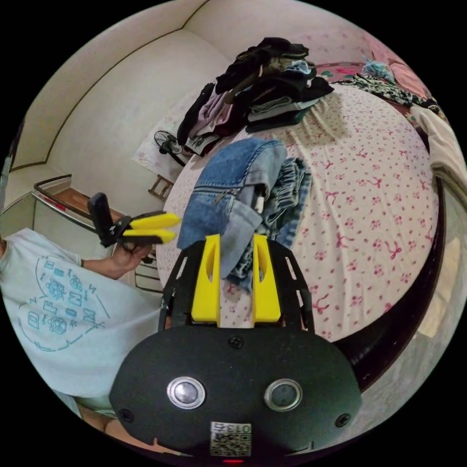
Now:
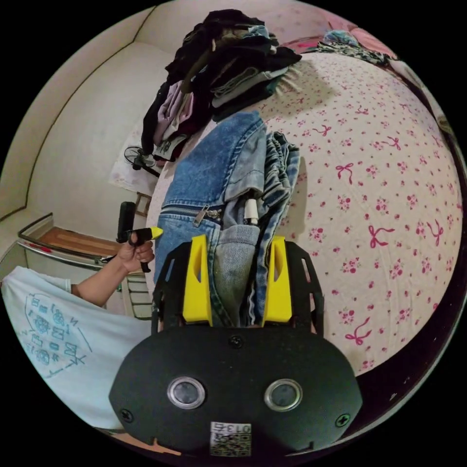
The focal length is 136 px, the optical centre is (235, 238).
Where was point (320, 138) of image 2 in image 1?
[323, 169]
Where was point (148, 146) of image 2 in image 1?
[183, 137]
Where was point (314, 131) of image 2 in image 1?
[321, 163]
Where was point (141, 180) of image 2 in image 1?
[164, 164]
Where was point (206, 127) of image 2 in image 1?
[238, 133]
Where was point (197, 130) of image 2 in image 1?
[229, 134]
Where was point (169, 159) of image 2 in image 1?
[199, 153]
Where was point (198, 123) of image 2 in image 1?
[231, 130]
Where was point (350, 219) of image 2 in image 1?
[326, 228]
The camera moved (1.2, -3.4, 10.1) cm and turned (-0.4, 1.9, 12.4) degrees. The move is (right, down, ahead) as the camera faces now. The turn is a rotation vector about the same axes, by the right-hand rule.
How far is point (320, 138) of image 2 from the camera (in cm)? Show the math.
In image 1: (323, 169)
Lens distortion: too large to triangulate
Depth by eye ≈ 18.0 cm
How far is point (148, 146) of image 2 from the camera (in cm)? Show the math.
In image 1: (183, 137)
Lens distortion: too large to triangulate
Depth by eye ≈ 61.4 cm
